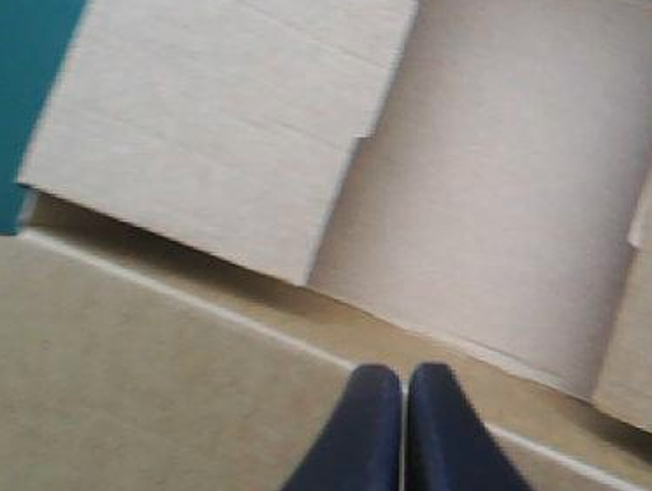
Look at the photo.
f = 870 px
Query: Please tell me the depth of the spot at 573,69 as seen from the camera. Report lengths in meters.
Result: That's 0.378 meters.
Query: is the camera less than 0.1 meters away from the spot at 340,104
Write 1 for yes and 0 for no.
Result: 0
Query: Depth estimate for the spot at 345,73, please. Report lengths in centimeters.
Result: 26.9 centimeters from the camera.
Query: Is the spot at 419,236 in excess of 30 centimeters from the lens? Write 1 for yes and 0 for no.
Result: 1
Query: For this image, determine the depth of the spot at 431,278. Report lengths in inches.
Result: 14.7 inches from the camera.
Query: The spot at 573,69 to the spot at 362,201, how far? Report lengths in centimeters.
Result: The distance is about 11.1 centimeters.
